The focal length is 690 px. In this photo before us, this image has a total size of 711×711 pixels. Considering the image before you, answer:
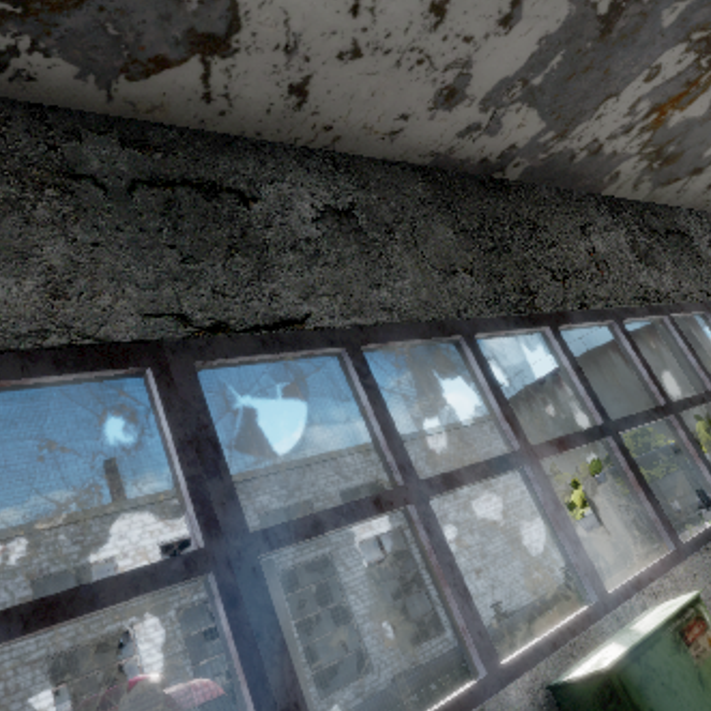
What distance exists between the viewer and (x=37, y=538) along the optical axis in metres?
26.1

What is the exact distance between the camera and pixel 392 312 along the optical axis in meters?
5.35

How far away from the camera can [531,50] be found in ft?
19.0

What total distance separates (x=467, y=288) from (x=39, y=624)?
415cm

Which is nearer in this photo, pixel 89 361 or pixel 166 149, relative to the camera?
pixel 89 361

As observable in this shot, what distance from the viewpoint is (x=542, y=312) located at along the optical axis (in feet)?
21.8

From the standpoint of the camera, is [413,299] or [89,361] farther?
[413,299]

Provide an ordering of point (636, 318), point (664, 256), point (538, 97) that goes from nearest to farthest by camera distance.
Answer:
point (538, 97), point (636, 318), point (664, 256)

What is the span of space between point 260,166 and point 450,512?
3384 cm

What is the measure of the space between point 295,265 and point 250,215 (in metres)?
0.49

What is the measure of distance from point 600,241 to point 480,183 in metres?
2.01

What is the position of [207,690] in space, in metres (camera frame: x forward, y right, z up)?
(9.69, -1.88, -4.32)

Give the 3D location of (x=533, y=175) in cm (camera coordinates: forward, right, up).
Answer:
(789, 215, 218)

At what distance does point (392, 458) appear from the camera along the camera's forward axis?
466 cm

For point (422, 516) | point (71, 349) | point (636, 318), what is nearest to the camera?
point (71, 349)

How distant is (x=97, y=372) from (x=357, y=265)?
2256mm

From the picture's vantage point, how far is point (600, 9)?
563 cm

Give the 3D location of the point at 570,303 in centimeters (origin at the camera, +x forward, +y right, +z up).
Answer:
(700, 227, 56)

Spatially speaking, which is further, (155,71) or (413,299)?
(413,299)

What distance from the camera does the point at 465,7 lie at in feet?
16.5

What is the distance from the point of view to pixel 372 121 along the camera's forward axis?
5.88 meters

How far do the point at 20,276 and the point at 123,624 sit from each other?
994 inches

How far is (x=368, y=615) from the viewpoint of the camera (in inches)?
1245
